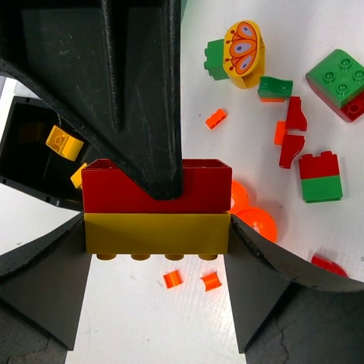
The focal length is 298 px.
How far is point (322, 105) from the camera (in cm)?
29.6
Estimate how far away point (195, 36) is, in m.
0.376
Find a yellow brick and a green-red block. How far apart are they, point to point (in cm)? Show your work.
Yellow brick: pixel (155, 232), depth ≈ 12.9 cm
Green-red block: pixel (344, 83), depth ≈ 25.2 cm
Gap across the image ≈ 18.9 cm
Depth gap = 25.2 − 12.9 = 12.3 cm
Total distance = √(gap across the image² + depth gap²) = √(18.9² + 12.3²) = 22.5 cm
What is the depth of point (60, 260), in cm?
9.9
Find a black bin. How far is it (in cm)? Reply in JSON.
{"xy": [24, 155], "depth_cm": 43.0}
